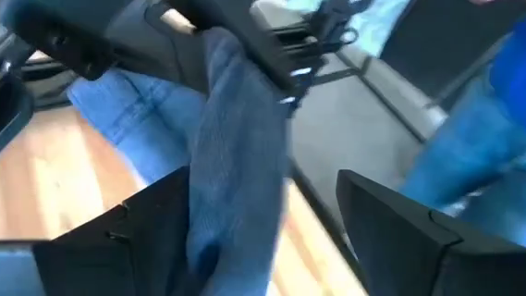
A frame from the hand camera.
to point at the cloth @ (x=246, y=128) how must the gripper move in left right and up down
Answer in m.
left by 0.010 and up by 0.023

